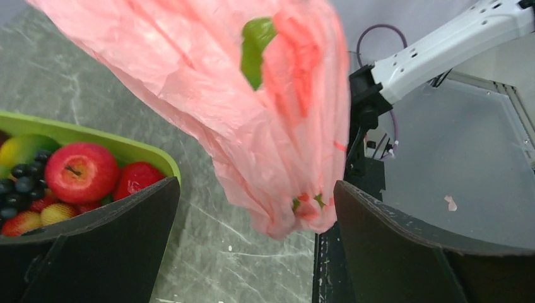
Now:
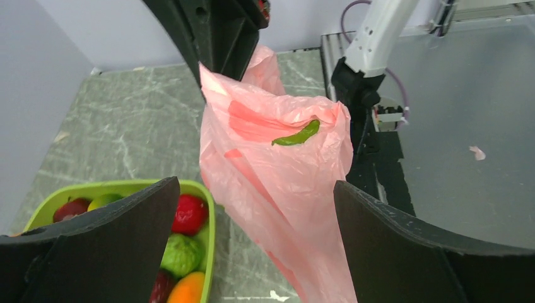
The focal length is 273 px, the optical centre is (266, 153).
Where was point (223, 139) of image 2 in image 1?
moved
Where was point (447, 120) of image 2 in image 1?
[429, 164]
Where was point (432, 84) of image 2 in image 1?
[420, 127]
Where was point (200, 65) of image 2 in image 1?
moved
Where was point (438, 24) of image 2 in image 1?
[436, 76]
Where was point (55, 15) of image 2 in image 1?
out of view
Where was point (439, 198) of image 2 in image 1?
hidden
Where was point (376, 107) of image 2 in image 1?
[367, 135]
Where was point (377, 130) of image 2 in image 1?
[365, 155]
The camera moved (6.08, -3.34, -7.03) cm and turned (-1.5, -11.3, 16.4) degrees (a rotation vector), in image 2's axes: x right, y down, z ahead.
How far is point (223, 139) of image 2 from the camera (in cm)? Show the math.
In image 1: it moved, so can't triangulate
Estimated depth ≈ 19.1 cm
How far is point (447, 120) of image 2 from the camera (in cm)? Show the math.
In image 1: (429, 164)
Lens distortion: small
Corrected for the turn = (429, 164) rotated by (1.5, 11.3, -16.4) degrees = (507, 96)
Disparity in x = 507 − 447 = 60 px
Pixels from centre = 507 − 266 = 241 px
Depth = (focal length × move right − pixels from centre × move ahead) ÷ disparity = (273 × 6.08 − 241 × (-7.03)) ÷ 60 = (1659.84 − (-1694.23)) ÷ 60 = 3354.07 ÷ 60 = 55.9 cm
